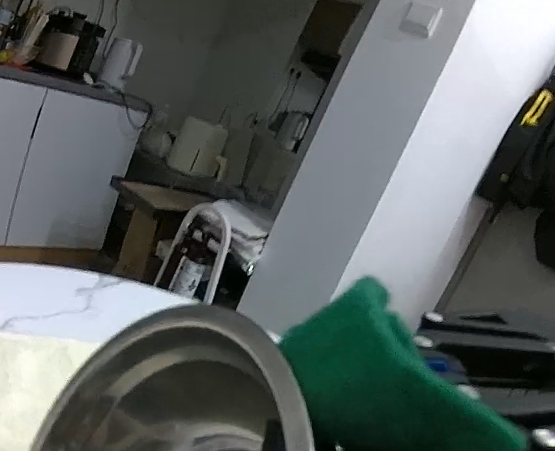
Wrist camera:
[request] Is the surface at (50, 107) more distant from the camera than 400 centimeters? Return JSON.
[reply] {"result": false}
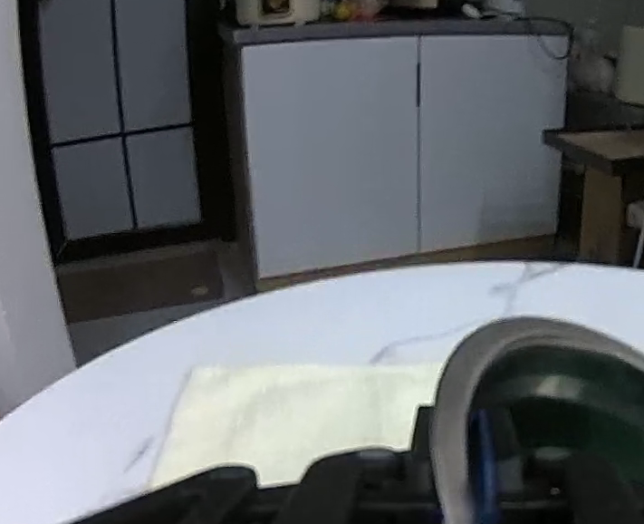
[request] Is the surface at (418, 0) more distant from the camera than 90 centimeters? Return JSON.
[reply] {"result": true}
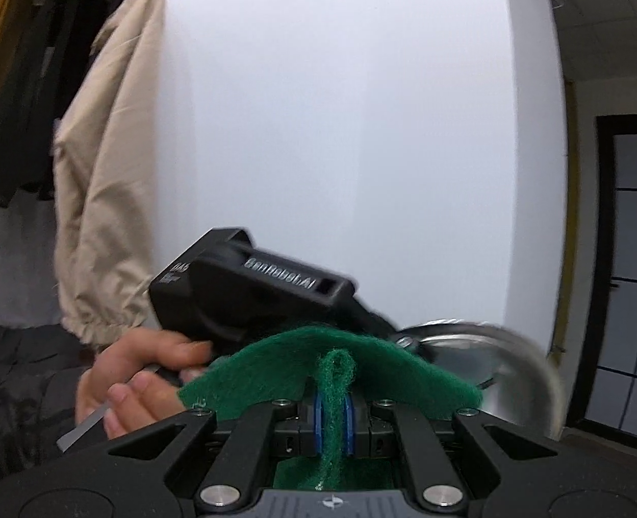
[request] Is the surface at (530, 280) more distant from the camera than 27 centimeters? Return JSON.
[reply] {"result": true}
